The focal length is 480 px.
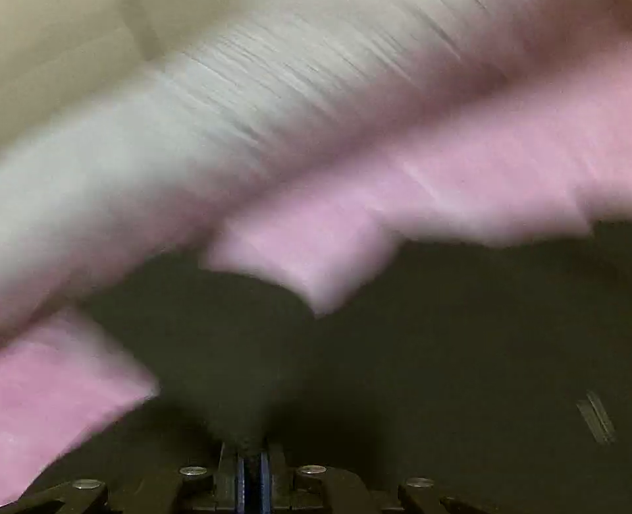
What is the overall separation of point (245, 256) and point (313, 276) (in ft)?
0.240

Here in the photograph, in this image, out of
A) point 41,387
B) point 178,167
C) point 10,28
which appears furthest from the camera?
point 10,28

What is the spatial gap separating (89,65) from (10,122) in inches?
13.29

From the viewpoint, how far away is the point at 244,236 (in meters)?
0.440

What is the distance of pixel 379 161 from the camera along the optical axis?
1.606ft

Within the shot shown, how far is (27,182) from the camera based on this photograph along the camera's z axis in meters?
0.459

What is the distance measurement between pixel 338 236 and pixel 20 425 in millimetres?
301

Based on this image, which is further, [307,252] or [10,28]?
[10,28]

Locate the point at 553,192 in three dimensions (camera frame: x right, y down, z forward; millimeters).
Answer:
(206, -60, 385)

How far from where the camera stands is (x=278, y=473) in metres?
0.097

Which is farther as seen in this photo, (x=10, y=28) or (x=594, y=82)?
(x=10, y=28)

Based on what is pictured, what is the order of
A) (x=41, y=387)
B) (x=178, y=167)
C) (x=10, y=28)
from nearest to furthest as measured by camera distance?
(x=41, y=387), (x=178, y=167), (x=10, y=28)

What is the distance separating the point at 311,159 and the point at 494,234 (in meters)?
0.228

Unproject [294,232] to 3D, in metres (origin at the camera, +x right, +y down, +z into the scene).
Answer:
(-0.018, -0.021, 0.425)

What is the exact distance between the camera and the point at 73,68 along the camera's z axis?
1.425 meters

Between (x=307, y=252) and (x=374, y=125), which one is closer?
(x=307, y=252)

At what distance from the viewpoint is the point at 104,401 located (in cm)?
31.5

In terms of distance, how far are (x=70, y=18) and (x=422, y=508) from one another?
5.674 ft

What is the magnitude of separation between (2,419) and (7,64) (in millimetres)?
1466

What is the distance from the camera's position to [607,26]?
0.629 metres

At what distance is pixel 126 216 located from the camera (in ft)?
1.486

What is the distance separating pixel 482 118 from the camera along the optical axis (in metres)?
0.517

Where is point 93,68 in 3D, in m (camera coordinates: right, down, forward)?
(-0.725, -0.668, 1.458)
